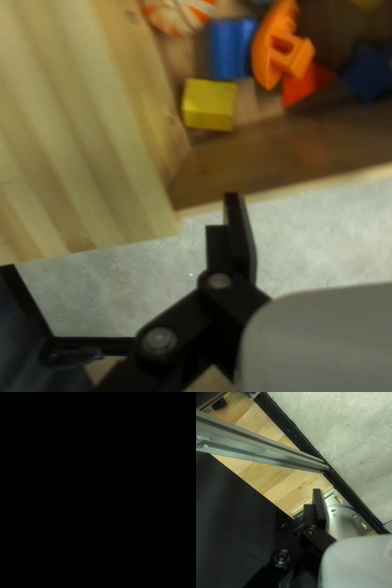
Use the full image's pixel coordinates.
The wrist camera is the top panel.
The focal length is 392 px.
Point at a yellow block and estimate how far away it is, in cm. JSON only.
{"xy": [209, 105], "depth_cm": 30.3}
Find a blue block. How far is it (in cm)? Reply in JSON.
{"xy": [231, 48], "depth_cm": 28.0}
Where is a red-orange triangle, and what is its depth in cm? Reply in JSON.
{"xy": [306, 83], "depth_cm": 29.7}
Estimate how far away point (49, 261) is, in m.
0.497
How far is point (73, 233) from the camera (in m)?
0.249
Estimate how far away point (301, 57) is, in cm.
27.0
